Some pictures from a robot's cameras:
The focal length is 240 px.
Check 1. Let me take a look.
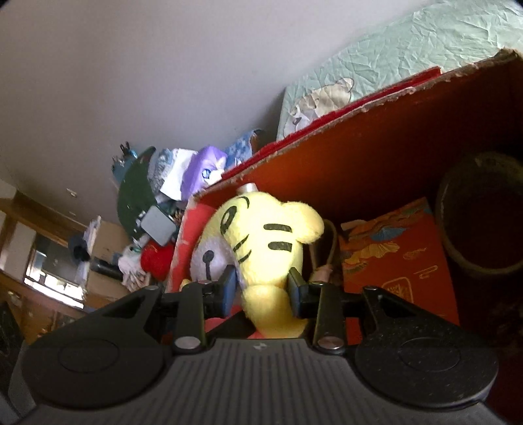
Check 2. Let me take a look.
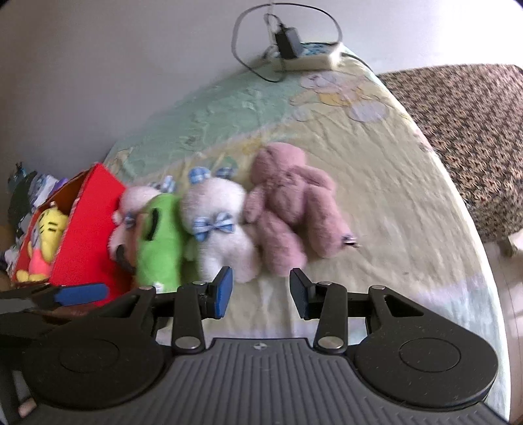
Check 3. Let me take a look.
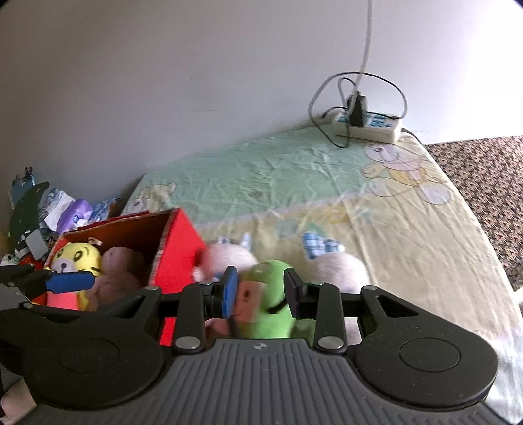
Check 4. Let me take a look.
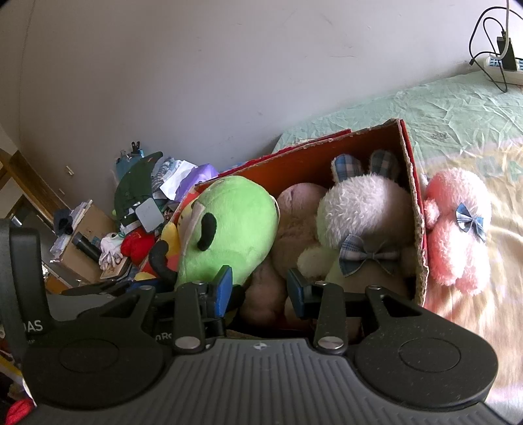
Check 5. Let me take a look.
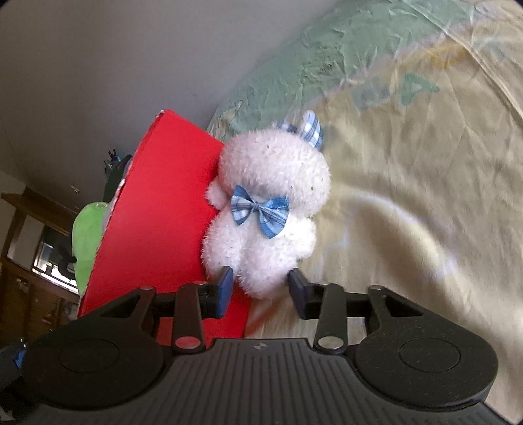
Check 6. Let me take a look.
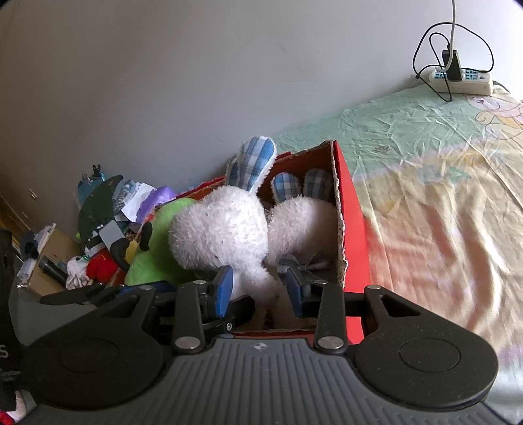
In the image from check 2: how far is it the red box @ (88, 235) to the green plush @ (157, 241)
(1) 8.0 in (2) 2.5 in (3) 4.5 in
(3) 4.5 in
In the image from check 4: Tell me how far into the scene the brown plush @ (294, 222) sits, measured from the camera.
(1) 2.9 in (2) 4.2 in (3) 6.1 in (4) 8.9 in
(4) 8.9 in
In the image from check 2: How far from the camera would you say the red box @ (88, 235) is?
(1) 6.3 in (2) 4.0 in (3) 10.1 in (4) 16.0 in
(3) 10.1 in
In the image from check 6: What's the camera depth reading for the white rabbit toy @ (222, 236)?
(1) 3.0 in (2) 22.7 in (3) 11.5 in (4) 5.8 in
(4) 5.8 in
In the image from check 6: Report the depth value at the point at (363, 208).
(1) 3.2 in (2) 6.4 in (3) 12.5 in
(3) 12.5 in
